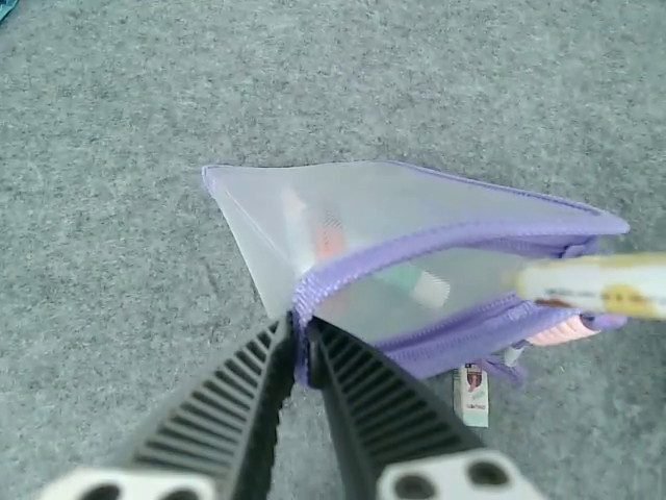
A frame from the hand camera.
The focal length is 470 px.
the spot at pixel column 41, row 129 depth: 0.332 metres
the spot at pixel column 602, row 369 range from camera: 0.311 metres
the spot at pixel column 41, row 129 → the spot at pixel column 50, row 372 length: 0.169 metres
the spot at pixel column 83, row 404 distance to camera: 0.281 metres
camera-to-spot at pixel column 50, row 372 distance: 0.285 metres
